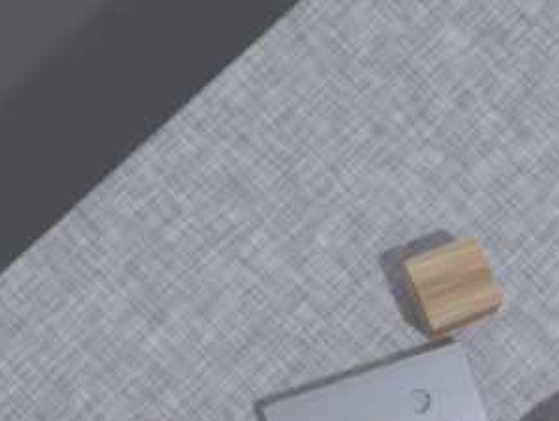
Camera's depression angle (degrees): 75
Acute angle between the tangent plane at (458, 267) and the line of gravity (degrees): 90
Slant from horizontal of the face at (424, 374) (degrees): 0
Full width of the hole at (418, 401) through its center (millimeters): 9
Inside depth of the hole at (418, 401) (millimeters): 4
